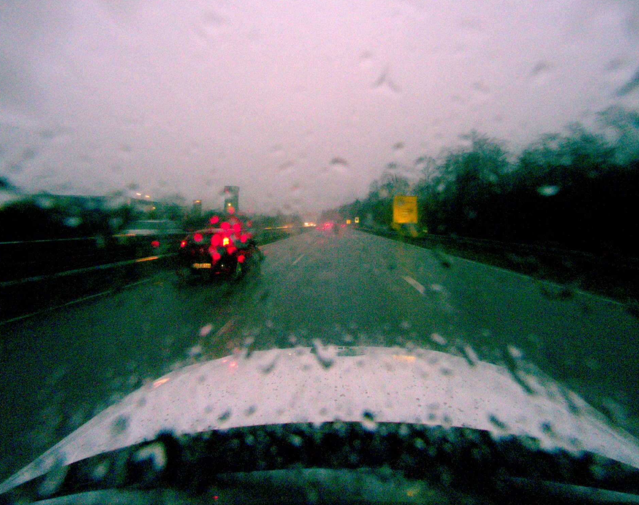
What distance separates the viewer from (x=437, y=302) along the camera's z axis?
6.38 meters

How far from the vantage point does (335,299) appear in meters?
6.83

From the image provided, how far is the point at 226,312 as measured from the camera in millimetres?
6074

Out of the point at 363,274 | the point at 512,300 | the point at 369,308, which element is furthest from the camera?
the point at 363,274

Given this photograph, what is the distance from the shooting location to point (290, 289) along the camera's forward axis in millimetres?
8044

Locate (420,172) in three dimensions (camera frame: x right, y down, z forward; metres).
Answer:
(12.86, -10.01, 40.30)

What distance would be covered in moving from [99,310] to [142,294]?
1345 mm

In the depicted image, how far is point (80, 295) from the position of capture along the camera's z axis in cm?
771

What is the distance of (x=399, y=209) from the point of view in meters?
41.6

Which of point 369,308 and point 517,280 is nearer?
point 369,308

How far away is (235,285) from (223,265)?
0.55 meters

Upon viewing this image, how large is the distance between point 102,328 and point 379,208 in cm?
3916

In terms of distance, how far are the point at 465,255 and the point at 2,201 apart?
27876 millimetres

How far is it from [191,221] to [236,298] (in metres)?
2.02

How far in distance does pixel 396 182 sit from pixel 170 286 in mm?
37632

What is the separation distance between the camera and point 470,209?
3425 cm

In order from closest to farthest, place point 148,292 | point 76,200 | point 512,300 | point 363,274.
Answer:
point 512,300, point 148,292, point 363,274, point 76,200

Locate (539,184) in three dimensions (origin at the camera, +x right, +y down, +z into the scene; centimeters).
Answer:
(3197, -964, 4575)

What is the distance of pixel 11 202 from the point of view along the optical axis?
2232 centimetres

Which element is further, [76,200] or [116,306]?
[76,200]

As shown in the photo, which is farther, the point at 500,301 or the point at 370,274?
the point at 370,274

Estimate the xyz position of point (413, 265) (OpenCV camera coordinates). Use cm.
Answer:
(1209, 164, 4180)

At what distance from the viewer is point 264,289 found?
311 inches
